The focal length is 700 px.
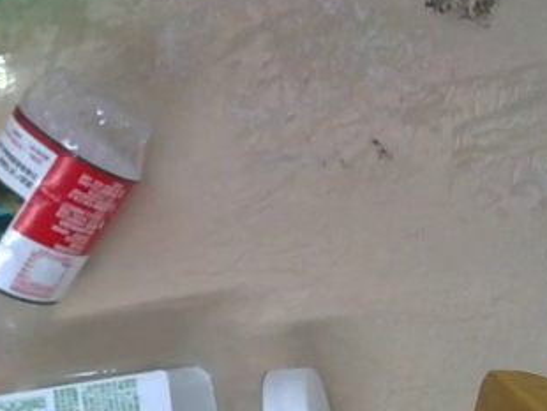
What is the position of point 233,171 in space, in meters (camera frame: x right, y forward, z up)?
(-0.019, 0.321, 0.016)

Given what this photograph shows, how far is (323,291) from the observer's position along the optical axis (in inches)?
11.84

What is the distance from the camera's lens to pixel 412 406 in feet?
0.933

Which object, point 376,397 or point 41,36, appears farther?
point 41,36

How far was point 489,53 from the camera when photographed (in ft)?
0.991

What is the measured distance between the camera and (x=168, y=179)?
1.077ft

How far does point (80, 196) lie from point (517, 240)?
0.572 ft

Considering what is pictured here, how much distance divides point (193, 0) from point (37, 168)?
0.128m

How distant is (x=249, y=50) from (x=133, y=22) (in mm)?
67

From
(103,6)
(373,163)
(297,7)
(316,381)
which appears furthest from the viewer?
(103,6)

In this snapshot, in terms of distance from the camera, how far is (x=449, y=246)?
29.2 cm

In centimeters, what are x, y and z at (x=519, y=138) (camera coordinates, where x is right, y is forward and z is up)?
(9.9, 29.3, 2.8)

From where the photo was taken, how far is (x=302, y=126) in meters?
0.317

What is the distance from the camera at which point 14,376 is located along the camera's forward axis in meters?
0.329

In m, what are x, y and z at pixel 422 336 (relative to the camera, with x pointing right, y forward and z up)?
(0.058, 0.288, -0.051)

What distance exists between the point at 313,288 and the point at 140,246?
3.30 inches

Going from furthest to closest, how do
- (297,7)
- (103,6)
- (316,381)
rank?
(103,6) > (297,7) > (316,381)

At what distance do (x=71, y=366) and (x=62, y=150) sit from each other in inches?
4.39

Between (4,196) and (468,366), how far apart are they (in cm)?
19.4

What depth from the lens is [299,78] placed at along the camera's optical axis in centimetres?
32.2

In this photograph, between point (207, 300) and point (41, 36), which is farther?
point (41, 36)

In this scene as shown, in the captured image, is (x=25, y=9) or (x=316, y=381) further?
(x=25, y=9)

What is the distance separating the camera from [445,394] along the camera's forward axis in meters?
0.282
